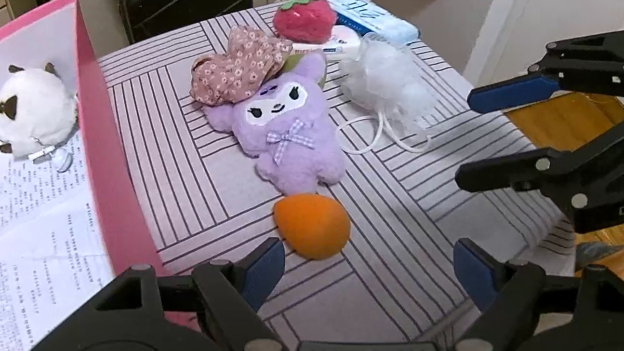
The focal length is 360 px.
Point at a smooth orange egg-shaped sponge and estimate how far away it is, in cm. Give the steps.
Position in the image: (312, 222)
Edge pixels: (299, 194), (330, 256)
Span in pixels = √((330 − 299)² + (256 − 194)²) = 69 px
True span ≈ 4.3 cm
Distance from the camera = focal length × true span / span in pixels = 360 × 4.3 / 69 = 22.4 cm
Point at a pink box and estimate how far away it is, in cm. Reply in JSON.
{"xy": [125, 233], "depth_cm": 14.2}
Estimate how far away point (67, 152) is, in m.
0.22
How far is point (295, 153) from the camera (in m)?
0.24
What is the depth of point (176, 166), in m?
0.25
